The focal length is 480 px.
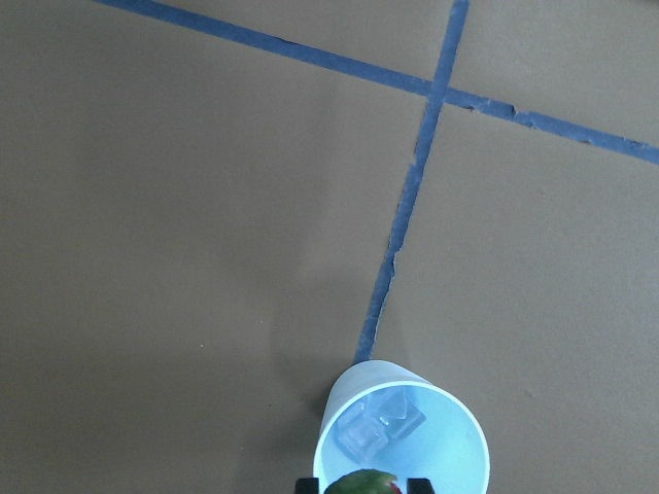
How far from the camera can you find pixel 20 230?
28.0 centimetres

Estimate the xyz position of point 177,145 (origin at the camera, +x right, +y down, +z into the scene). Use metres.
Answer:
(-0.090, -0.062, 0.283)

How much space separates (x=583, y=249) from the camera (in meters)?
0.29

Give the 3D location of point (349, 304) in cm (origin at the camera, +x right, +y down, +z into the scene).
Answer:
(1.2, 3.3, 28.9)

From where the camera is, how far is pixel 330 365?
0.946 feet

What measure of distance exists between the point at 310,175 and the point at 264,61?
0.07m

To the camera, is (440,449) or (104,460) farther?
(104,460)

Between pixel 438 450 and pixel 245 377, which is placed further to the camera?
pixel 245 377

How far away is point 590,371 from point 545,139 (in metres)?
0.15

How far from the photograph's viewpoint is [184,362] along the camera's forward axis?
0.933 ft

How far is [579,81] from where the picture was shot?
11.58 inches

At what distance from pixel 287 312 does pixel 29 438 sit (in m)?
0.17

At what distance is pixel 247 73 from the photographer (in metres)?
0.28

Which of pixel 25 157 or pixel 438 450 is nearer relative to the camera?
pixel 438 450

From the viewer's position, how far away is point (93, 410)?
0.28 meters

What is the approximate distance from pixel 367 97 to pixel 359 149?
3.2 centimetres

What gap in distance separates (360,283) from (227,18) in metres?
0.18

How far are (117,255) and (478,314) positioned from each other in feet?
0.72

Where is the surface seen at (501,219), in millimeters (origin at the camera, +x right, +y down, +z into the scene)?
(105, -18, 293)

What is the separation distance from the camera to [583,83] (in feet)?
0.97

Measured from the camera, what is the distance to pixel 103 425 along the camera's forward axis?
0.926 ft
